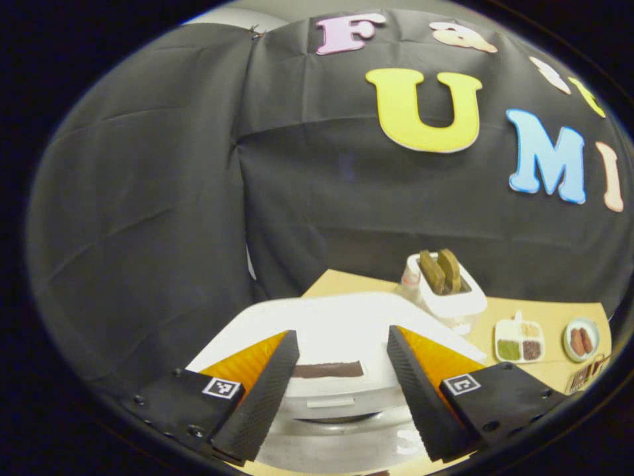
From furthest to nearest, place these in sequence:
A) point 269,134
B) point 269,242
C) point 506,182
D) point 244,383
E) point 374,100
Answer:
point 269,242 → point 269,134 → point 374,100 → point 506,182 → point 244,383

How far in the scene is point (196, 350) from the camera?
0.651 metres

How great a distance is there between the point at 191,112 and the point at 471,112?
92.7cm

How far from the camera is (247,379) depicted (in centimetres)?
7.8

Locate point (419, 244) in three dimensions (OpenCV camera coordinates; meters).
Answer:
(0.330, 0.023, 0.626)

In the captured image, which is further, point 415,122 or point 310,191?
point 310,191

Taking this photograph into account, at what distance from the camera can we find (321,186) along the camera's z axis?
0.694 m

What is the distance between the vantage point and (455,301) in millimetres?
308

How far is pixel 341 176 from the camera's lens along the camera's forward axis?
649 mm

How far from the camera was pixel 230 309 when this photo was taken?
0.816m

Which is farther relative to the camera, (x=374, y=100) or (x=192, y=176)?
(x=192, y=176)

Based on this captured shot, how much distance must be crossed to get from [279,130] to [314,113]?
0.148m

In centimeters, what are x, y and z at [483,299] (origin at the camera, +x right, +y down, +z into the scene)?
(31.3, 13.4, 29.1)

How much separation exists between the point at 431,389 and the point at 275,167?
803 mm

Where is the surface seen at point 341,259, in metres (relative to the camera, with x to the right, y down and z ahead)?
(0.090, 0.092, 0.781)

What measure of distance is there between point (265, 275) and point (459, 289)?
836mm

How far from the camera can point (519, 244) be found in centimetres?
45.2

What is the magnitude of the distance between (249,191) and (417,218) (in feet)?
2.153

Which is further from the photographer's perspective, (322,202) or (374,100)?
(322,202)

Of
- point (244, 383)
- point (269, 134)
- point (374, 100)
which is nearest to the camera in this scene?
point (244, 383)

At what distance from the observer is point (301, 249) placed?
0.843 meters

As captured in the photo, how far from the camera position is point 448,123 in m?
0.436

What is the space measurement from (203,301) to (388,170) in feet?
2.762
